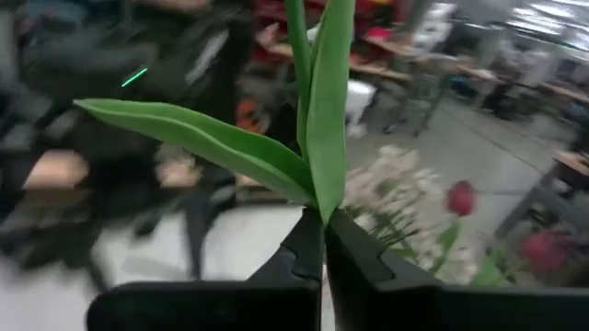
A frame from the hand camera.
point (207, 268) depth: 54.6 cm.
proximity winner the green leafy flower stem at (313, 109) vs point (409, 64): The green leafy flower stem at (313, 109).
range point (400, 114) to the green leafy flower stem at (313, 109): 406.7 cm.
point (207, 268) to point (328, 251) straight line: 51.6 cm.
